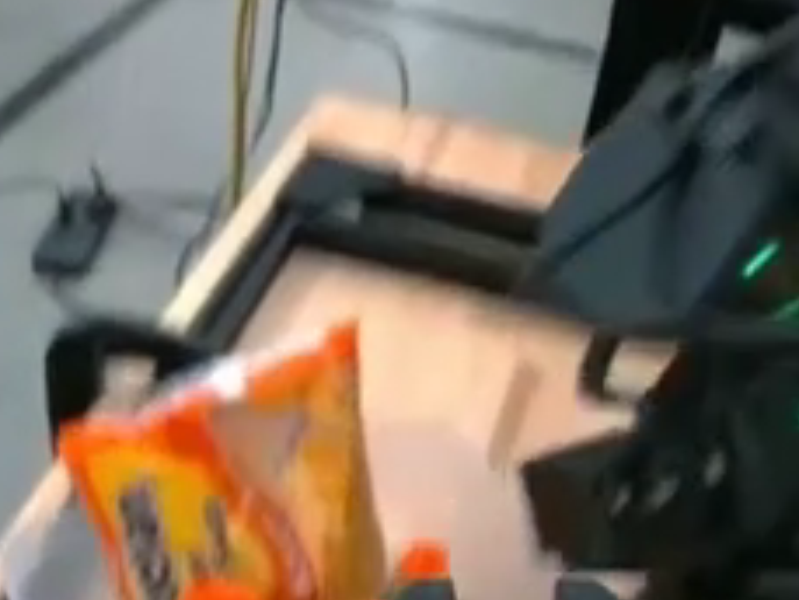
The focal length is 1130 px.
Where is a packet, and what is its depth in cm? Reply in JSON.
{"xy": [221, 476], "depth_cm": 39.3}
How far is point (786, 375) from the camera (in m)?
0.322
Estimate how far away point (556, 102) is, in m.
2.615
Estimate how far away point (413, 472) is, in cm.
52.9
